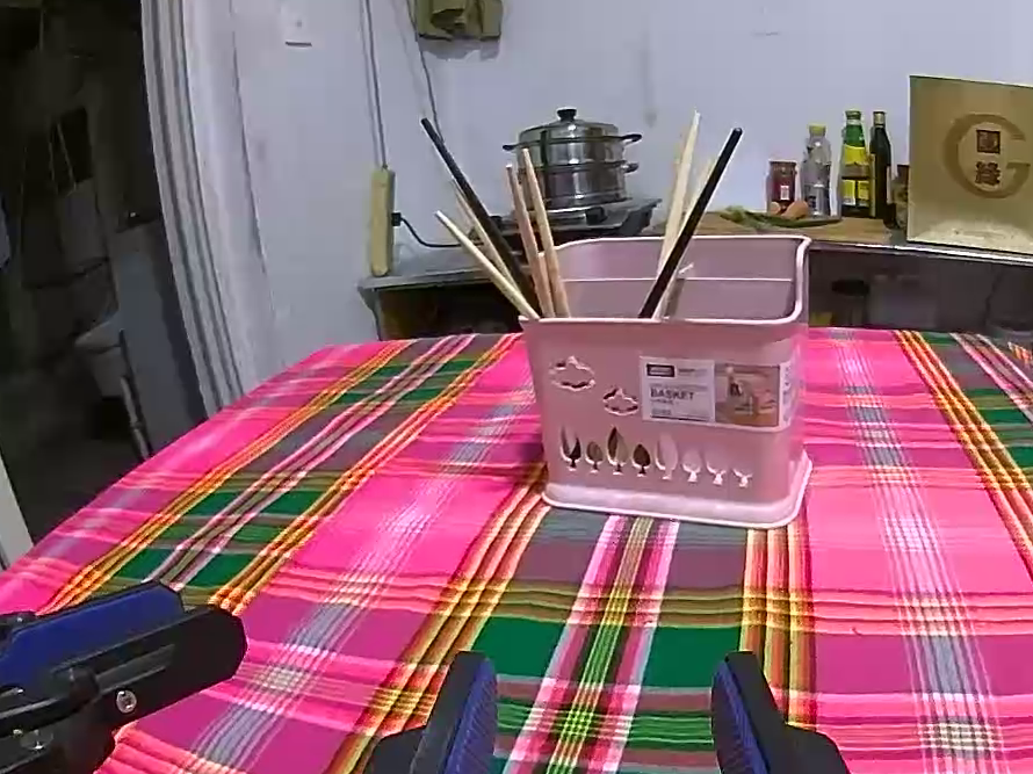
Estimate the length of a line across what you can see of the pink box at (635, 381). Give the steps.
True span: about 14.1 cm
Opposite edges: (534, 382), (799, 380)
Span in the image = sqrt((799 - 534)^2 + (382 - 380)^2) = 265 px
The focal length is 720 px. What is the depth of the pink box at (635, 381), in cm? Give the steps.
Depth = focal length * true span / span in the image = 720 * 14.1 / 265 = 38.3 cm
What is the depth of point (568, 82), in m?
1.595
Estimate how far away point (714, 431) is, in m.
0.358
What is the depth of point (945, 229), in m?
1.120
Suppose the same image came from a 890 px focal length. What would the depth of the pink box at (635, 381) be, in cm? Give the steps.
Depth = focal length * true span / span in the image = 890 * 14.1 / 265 = 47.4 cm
